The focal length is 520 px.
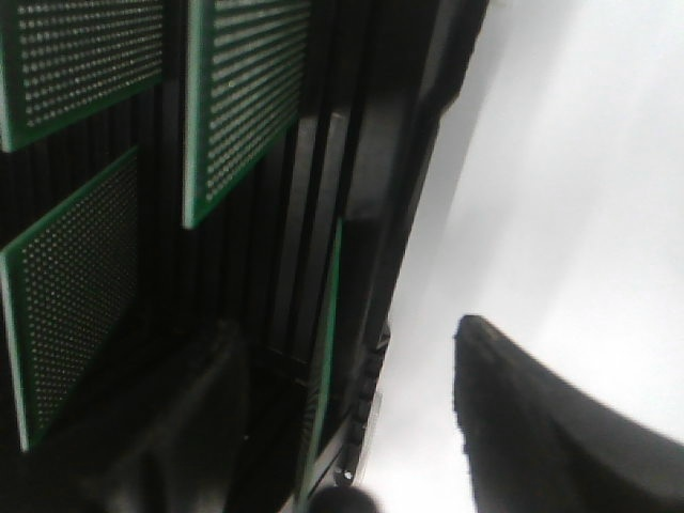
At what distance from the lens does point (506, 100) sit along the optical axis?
0.514 feet

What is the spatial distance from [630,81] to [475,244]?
0.207ft

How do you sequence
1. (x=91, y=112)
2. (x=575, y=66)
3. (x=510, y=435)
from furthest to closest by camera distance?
(x=575, y=66), (x=91, y=112), (x=510, y=435)

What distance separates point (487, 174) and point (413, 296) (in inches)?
1.94

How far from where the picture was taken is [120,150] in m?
0.179

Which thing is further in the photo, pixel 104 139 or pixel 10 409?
pixel 104 139

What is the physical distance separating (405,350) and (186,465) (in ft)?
0.379

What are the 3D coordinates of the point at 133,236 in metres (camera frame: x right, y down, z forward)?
(-0.074, 0.001, 0.185)

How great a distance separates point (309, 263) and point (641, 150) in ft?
0.334

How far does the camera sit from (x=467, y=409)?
0.110 meters

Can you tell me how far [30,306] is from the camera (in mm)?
123

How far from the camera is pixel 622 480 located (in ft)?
0.202

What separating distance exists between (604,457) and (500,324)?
0.110m

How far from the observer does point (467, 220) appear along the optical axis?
0.170 meters

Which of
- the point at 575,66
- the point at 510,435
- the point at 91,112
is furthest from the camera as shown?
the point at 575,66

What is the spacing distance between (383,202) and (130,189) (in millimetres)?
88

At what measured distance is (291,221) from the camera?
0.165 meters

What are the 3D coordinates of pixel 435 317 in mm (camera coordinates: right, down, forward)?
(32, 30, 182)

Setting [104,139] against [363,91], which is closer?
[363,91]

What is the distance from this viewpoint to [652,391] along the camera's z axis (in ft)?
0.532

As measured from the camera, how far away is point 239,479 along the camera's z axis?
0.150 m

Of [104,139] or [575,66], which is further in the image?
[104,139]

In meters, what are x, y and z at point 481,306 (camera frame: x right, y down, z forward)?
(0.046, 0.024, 0.175)
